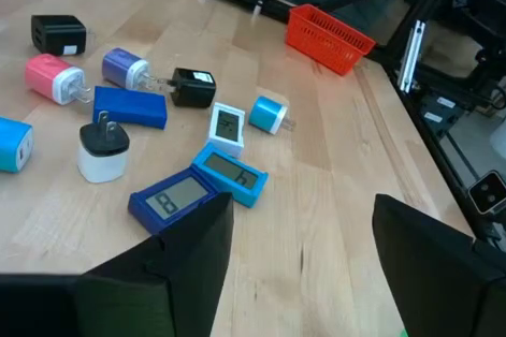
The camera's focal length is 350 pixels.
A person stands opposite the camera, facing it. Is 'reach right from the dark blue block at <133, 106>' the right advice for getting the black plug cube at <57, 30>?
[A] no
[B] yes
[B] yes

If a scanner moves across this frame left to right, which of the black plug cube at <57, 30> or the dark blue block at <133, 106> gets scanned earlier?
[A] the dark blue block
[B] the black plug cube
[B] the black plug cube

